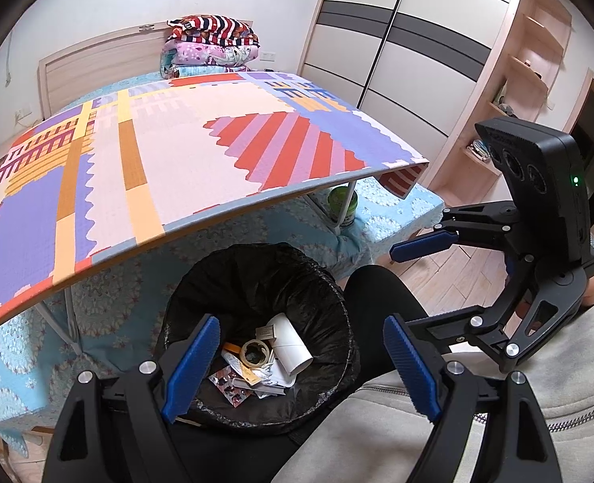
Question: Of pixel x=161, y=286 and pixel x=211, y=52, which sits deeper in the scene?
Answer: pixel x=211, y=52

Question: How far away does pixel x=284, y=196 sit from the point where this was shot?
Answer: 0.248 m

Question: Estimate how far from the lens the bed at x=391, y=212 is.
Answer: 0.743 m

